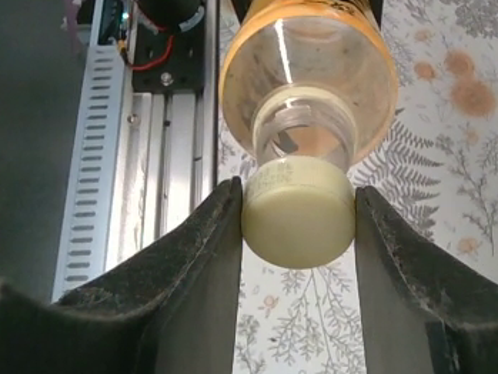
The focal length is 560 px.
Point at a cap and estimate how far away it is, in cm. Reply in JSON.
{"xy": [298, 197], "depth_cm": 13.5}
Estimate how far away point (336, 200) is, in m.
0.136
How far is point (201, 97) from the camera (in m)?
0.559
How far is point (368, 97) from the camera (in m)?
0.183
